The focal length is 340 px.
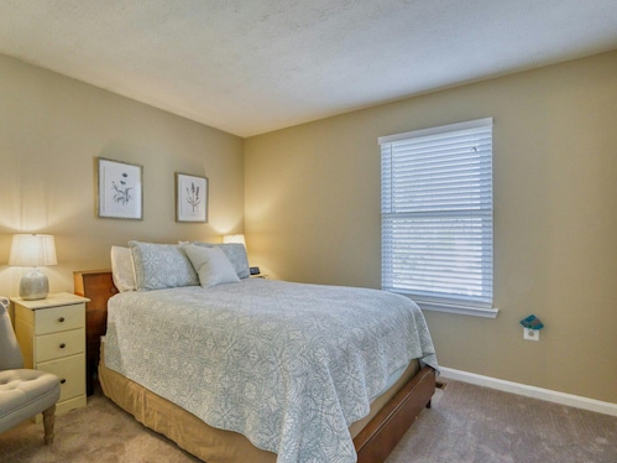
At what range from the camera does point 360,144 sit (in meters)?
3.61

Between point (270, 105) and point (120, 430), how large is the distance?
3039 millimetres

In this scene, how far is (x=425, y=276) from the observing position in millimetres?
3229

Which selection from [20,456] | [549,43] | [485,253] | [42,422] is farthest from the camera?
[485,253]

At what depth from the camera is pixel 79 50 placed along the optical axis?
2.30m

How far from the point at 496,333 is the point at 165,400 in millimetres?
2615

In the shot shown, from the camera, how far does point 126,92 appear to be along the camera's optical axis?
301 cm

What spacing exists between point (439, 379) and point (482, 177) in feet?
5.91

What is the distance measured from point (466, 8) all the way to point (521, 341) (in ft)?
7.98

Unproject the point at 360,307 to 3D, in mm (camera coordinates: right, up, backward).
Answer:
(299, -453, -2008)

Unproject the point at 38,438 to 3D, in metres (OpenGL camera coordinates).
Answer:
(-1.64, -1.26, -1.87)

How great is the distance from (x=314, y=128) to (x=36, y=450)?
3644 mm

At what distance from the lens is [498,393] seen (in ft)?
9.25

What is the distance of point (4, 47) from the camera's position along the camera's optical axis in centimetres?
224

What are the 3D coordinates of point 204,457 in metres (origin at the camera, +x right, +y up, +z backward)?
(-0.55, -1.20, -1.70)

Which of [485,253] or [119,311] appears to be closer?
[119,311]

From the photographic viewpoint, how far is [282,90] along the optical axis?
3.12 m

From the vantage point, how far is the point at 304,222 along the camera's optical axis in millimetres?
3966

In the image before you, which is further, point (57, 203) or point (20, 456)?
point (57, 203)

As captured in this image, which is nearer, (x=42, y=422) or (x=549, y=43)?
(x=42, y=422)

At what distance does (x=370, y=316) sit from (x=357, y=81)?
6.74 feet

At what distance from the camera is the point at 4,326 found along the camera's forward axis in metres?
1.89

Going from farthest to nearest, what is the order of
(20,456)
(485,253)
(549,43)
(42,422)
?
(485,253) > (549,43) > (42,422) > (20,456)
